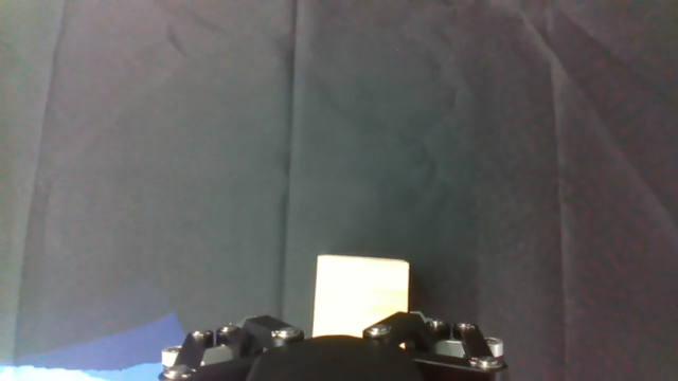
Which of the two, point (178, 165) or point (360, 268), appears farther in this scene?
point (178, 165)

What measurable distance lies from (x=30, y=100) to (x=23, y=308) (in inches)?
6.82

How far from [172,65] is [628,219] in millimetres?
386

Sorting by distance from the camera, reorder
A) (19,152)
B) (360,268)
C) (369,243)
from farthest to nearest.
1. (19,152)
2. (369,243)
3. (360,268)

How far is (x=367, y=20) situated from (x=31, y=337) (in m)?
0.373

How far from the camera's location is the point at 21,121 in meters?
0.406

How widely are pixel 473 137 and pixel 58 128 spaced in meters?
0.343

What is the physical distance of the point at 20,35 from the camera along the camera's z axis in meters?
0.417

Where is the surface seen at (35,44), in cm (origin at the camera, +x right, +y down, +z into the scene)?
(-26.5, -12.2, 41.5)

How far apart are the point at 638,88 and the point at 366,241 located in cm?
24.7

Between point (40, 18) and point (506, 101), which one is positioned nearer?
point (506, 101)

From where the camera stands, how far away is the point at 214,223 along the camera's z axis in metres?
0.385

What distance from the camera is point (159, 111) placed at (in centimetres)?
40.1

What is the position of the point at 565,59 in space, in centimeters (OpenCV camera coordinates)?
(17.9, -10.2, 38.7)

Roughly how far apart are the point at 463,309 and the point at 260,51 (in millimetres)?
265

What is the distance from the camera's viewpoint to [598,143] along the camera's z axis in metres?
0.376

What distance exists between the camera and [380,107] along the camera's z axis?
15.37 inches

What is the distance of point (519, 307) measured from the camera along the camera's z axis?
36.2cm

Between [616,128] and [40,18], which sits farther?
[40,18]

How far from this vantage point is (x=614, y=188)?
0.370m

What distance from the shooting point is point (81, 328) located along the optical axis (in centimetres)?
37.9

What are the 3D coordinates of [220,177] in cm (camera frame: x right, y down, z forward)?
(-9.9, -0.7, 39.0)

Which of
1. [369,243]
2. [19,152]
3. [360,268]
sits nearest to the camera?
[360,268]
